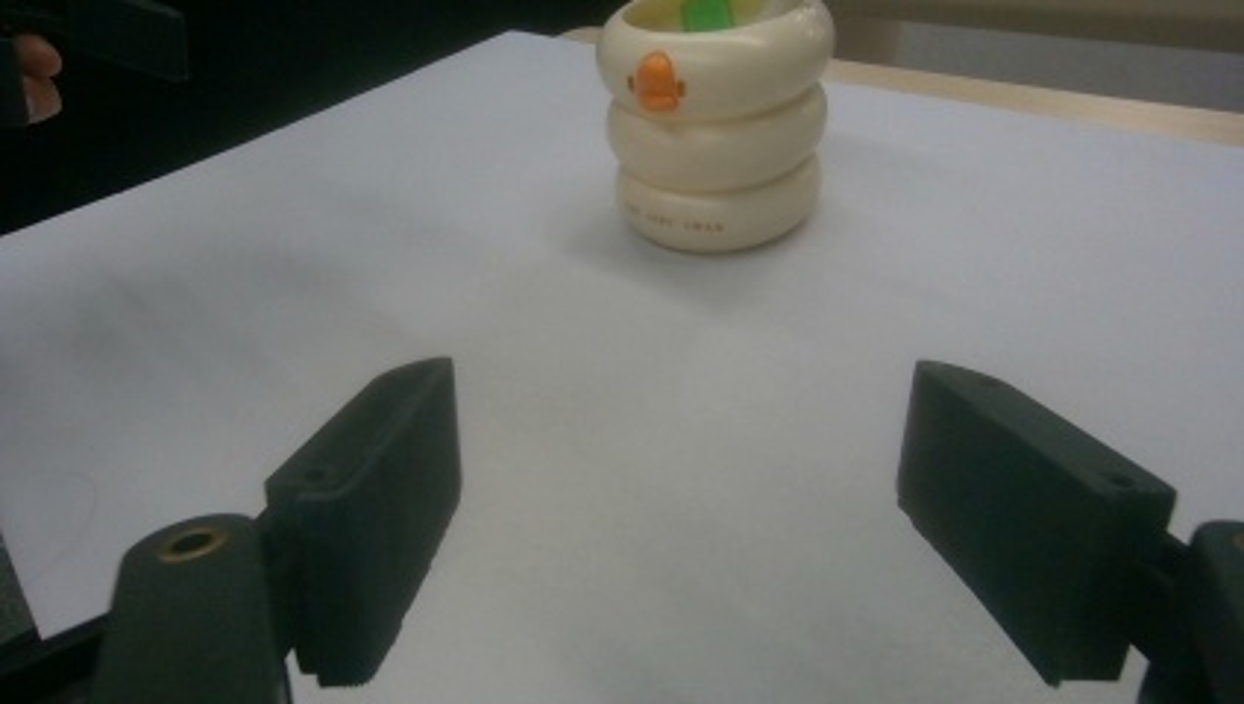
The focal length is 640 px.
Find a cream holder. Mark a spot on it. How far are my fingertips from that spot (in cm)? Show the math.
Where the fingertips would meet: at (671, 389), depth ≈ 11.2 cm
Cream holder: at (720, 110), depth ≈ 25.5 cm
Forward = object depth - fingertip depth = 25.5 - 11.2 = 14.3 cm
Right of the fingertips ≈ 3.1 cm
Down from the fingertips ≈ -10.3 cm
Total distance = √(forward² + right² + down²) = √(14.3² + 3.1² + (-10.3)²) = 17.9 cm
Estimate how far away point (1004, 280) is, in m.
0.270
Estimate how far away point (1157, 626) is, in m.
0.064
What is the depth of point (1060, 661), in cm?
7.1
